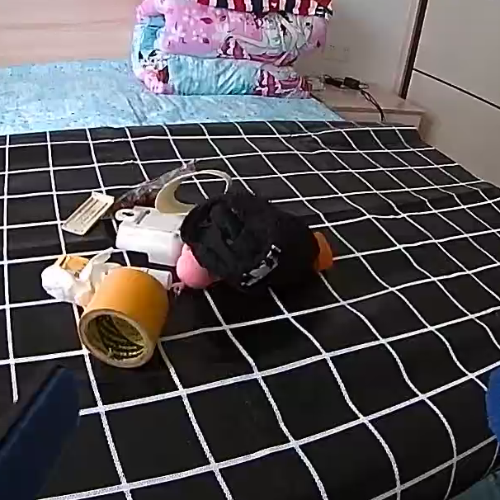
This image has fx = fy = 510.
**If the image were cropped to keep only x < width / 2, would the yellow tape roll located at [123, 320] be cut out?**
no

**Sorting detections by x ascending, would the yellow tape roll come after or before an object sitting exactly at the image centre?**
before

